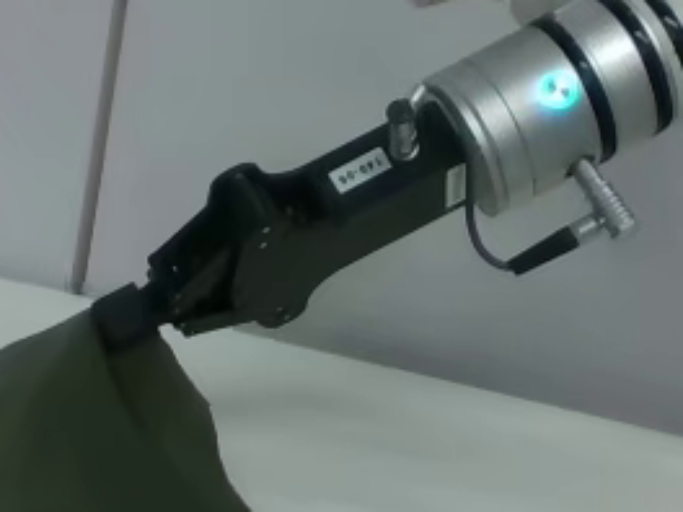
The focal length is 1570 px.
Give the depth of point (x=410, y=327) relative to the camera. Use centimeters. Just the number. 79.0
Give the 3D distance separating point (x=81, y=184) and point (x=112, y=283). Use centimeters. Just the number. 5.3
the depth at point (x=402, y=86), in centimeters? Just the number. 76.7
